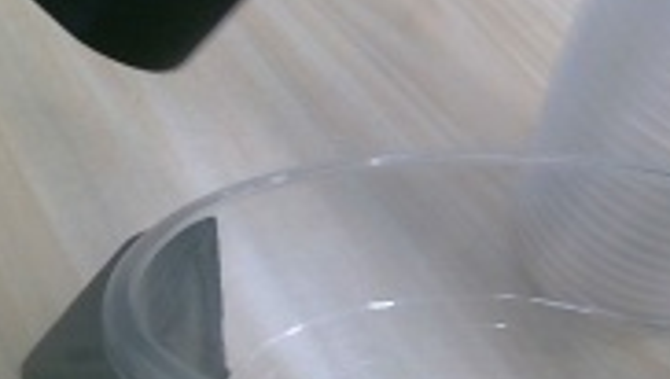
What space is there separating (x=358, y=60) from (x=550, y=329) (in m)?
0.113

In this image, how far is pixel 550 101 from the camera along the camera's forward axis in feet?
0.658

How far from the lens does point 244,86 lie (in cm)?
25.6

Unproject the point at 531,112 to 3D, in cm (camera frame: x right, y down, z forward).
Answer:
(6.4, -2.5, 25.7)

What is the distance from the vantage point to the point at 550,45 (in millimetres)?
280

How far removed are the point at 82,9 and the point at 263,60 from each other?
175mm

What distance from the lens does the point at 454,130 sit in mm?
250

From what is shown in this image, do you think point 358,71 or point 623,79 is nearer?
point 623,79

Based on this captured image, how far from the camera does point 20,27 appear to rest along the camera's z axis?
267 millimetres

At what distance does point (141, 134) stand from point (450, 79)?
3.95 inches

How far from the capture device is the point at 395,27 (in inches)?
11.00

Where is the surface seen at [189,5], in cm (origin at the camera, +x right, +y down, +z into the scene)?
(-1.6, -2.1, 9.2)

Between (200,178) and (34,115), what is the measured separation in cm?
5.4

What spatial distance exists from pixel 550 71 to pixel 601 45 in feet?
0.341

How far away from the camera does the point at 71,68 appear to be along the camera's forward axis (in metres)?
0.256

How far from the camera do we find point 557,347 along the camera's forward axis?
0.199 meters

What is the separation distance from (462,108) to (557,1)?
74 millimetres

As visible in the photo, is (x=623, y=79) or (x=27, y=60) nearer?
(x=623, y=79)

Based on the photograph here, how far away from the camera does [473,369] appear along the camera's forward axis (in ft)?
0.629

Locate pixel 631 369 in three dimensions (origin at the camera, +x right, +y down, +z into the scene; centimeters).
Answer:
(7.5, 4.6, 19.6)
